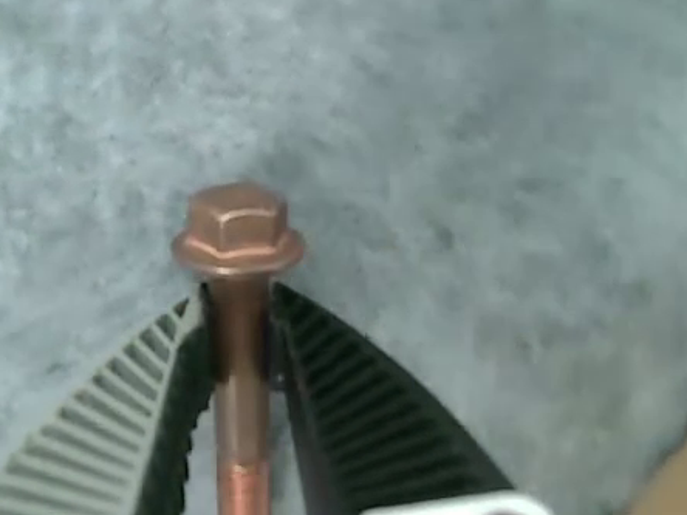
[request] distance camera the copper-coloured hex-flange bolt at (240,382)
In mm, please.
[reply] About 119 millimetres
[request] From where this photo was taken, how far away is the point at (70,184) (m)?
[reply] About 0.116 metres
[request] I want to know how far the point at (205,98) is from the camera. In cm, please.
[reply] About 11.8 centimetres
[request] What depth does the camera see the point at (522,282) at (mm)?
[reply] About 141 millimetres
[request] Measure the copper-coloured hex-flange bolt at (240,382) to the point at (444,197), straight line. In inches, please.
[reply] About 2.0 inches
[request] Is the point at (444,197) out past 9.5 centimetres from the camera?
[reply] Yes
